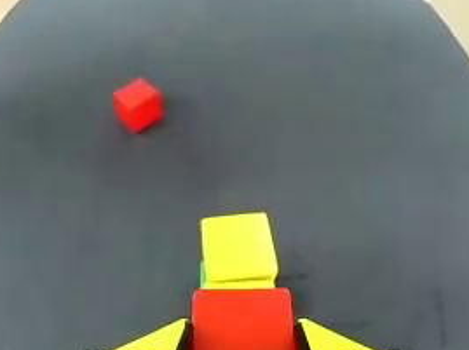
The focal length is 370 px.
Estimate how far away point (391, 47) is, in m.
0.419
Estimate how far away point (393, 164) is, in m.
0.310
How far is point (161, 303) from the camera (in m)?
0.226
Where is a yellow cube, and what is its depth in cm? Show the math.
Location: (239, 255)
Edges: (202, 253), (273, 249)
Size in the image = √((273 - 202)² + (253 - 249)²) = 71 px
Real size ≈ 3.1 cm
Distance from the camera = focal length × real size / size in the image = 370 × 3.1 / 71 = 16.2 cm
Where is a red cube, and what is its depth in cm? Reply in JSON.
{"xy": [138, 107], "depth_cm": 28.5}
